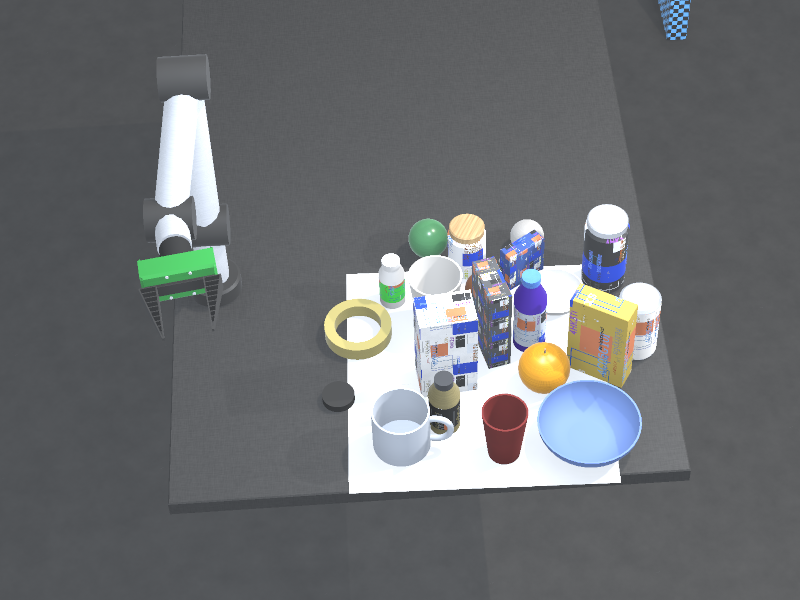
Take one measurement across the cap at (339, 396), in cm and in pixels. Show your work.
Physical size: about 5.1 cm
Edge pixels: (322, 396), (354, 396)
Apparent size = 354 - 322 = 32 px
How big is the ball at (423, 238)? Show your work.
Physical size: about 6.3 cm
Edge pixels: (409, 238), (447, 238)
Apparent size = 447 - 409 = 38 px
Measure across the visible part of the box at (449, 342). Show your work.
Physical size: about 9.7 cm
Edge pixels: (414, 344), (477, 342)
Apparent size = sqrt((477 - 414)^2 + (344 - 342)^2) = 63 px
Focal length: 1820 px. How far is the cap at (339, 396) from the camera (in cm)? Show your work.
Distance from the camera = focal length * physical size / apparent size = 1820 * 5.1 / 32 = 290.1 cm
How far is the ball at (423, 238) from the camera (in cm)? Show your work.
Distance from the camera = focal length * physical size / apparent size = 1820 * 6.3 / 38 = 301.7 cm
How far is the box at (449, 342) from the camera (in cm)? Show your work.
Distance from the camera = focal length * physical size / apparent size = 1820 * 9.7 / 63 = 280.2 cm
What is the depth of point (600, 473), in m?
2.78
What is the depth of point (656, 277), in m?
4.14
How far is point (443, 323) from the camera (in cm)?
275.8
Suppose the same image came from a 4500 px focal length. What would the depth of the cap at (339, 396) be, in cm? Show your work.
Distance from the camera = focal length * physical size / apparent size = 4500 * 5.1 / 32 = 717.2 cm
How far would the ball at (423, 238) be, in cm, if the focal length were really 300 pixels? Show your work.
Distance from the camera = focal length * physical size / apparent size = 300 * 6.3 / 38 = 49.7 cm
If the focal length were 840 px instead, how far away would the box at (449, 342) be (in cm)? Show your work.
Distance from the camera = focal length * physical size / apparent size = 840 * 9.7 / 63 = 129.3 cm
